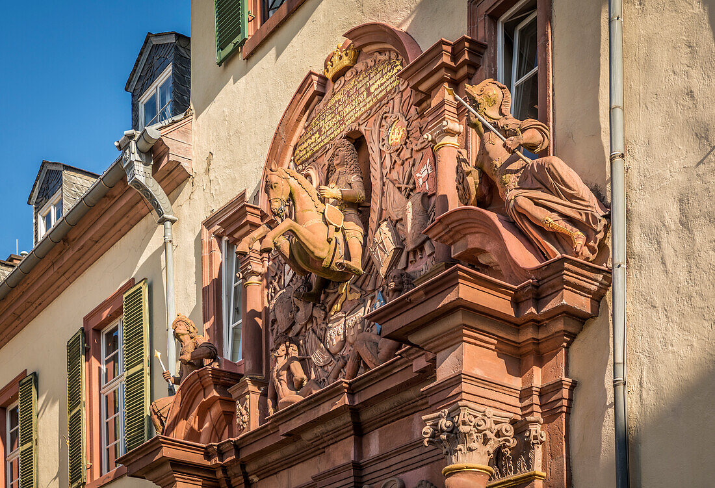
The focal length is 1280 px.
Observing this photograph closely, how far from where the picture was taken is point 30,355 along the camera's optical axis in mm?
13992

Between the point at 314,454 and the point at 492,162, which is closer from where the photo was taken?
the point at 492,162

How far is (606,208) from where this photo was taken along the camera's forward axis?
6469mm

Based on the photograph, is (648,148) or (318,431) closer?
(648,148)

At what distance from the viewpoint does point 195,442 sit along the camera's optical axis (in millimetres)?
9414

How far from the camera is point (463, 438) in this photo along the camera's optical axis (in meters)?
6.21

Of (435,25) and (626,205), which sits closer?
(626,205)

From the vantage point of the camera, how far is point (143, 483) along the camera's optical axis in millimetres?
10742

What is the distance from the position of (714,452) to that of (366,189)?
3.75 m

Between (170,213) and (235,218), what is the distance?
1.49 meters

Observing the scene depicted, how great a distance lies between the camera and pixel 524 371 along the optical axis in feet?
21.5

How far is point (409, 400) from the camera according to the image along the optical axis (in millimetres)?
7484

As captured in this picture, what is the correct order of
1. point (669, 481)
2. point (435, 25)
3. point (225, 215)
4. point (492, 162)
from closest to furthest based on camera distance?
1. point (669, 481)
2. point (492, 162)
3. point (435, 25)
4. point (225, 215)

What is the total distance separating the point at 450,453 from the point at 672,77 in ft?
7.01

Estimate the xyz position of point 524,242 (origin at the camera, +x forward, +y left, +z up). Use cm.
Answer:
(657, -86, 1)

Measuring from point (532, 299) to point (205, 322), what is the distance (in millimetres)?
4397

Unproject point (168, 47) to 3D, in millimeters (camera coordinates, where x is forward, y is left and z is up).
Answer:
(12906, 1898, 1973)

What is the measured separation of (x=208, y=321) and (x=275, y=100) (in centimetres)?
184

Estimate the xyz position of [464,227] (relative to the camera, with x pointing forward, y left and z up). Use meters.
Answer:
(6.79, -0.57, 0.09)

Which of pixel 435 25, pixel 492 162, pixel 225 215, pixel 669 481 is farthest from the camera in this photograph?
pixel 225 215

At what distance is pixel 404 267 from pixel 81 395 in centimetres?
537

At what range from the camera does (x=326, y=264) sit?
841 centimetres

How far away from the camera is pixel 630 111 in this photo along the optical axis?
6.47 metres
